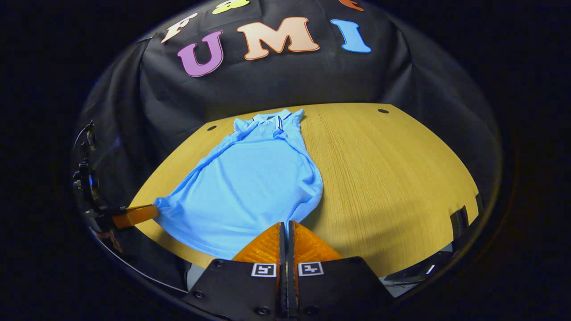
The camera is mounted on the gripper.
(1) What's the camera's distance to the wooden table at (392, 169)?
(A) 236 mm
(B) 73 mm
(C) 108 mm
(D) 160 mm
Solution: (A)
(2) Determine the distance from the light blue polo shirt at (250, 187) to point (359, 249).
(A) 2418 mm
(B) 1100 mm
(C) 228 mm
(D) 501 mm
Solution: (C)
(3) What is the distance between the camera and point (368, 173)?
(A) 162 mm
(B) 367 mm
(C) 244 mm
(D) 552 mm
Solution: (C)
(4) What is the depth value of the light blue polo shirt at (250, 187)?
(A) 521 mm
(B) 269 mm
(C) 1956 mm
(D) 1009 mm
Solution: (B)
(5) What's farther from the viewpoint: point (359, 249) or point (228, 246)?
(A) point (359, 249)
(B) point (228, 246)
Solution: (B)
(6) What's the distance between point (298, 230) and the wooden table at (392, 169)?
(A) 112 mm
(B) 247 mm
(C) 543 mm
Solution: (B)
(7) I'm trying to figure out how much farther back point (201, 140) is than point (267, 174). Any idea?
(A) 225 mm
(B) 427 mm
Solution: (A)
